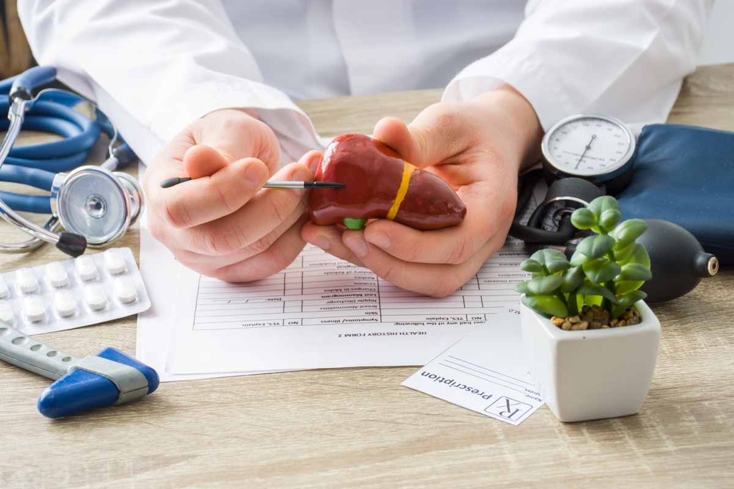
Measure the width of the sphygmomanometer dial located at 590,150 from the image. I need it in m. Roughly is fine. Reply in plain English.
To grasp the sphygmomanometer dial located at 590,150, the gripper must open about 0.07 m.

Determine whether the white ceramic pot located at 592,365 is narrower than 0.11 m. Answer yes or no.
Yes

Which is closer to the camera if you compare the anatomical liver model located at 380,188 and the white ceramic pot located at 592,365? Reply in plain English.
Looking at the anatomical liver model located at 380,188 and the white ceramic pot located at 592,365, what sits nearer the lens is the white ceramic pot.

Of the sphygmomanometer dial located at 590,150 and the ballpoint pen located at 268,184, which sits deeper in the scene? Reply in plain English.
Depth comparison of the sphygmomanometer dial located at 590,150 and the ballpoint pen located at 268,184: the farther is the sphygmomanometer dial.

Before I go further, how long is the anatomical liver model located at 380,188? I need it in m. Roughly is fine. Reply in plain English.
The physical length of the anatomical liver model located at 380,188 comes to roughly 0.09 m.

